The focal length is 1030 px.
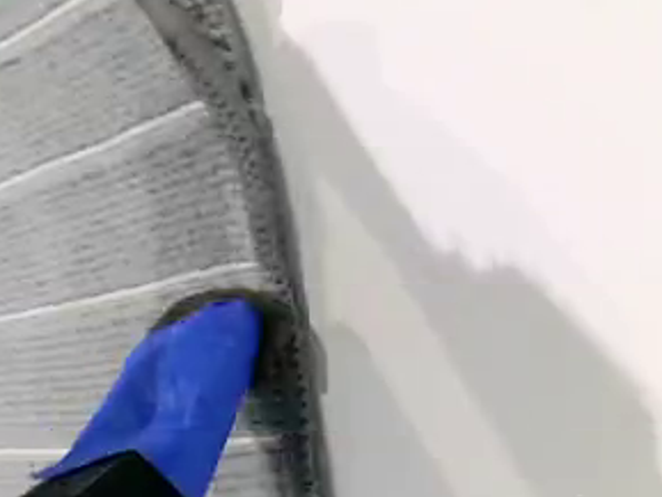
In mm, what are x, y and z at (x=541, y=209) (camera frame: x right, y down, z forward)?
(26, -5, 128)

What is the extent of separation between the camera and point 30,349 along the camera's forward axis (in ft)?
0.64

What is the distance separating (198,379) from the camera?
0.427ft

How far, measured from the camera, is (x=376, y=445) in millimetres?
147

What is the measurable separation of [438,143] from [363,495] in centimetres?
5.2

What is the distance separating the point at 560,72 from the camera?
0.12 metres

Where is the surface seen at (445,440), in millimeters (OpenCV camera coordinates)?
(15, 26, 139)

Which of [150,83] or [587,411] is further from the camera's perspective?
[150,83]

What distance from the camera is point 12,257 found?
193mm

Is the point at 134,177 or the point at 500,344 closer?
the point at 500,344

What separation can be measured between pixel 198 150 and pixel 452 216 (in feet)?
0.14

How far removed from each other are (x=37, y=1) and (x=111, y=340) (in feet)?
0.20

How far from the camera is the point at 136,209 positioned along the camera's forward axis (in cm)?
16.7

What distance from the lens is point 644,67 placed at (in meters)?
0.12

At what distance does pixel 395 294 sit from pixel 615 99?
42 millimetres

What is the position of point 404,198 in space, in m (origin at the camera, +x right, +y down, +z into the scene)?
(0.010, -0.007, 0.141)

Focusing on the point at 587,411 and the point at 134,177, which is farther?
the point at 134,177

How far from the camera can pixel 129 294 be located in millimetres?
171

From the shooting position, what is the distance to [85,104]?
0.568 ft

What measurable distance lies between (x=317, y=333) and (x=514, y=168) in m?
0.04
